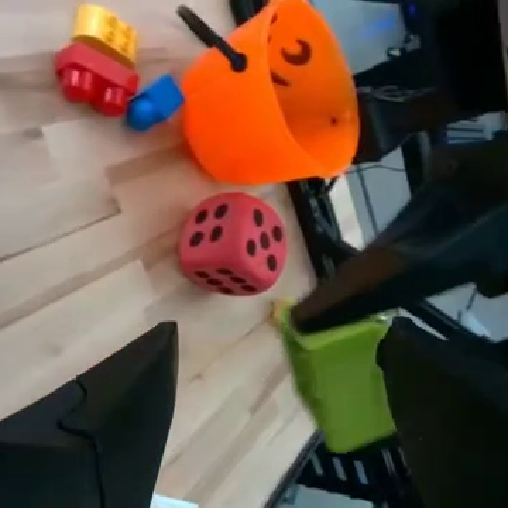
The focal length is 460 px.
- Gripper's trailing side when heading for the yellow block located at [103, 33], camera view: left or right?
A. right B. left
- A
- Reading the photo right to left like a line of Arabic text, do you come to the yellow block located at [103, 33] before or after the photo's centre?
A. after B. before
- A
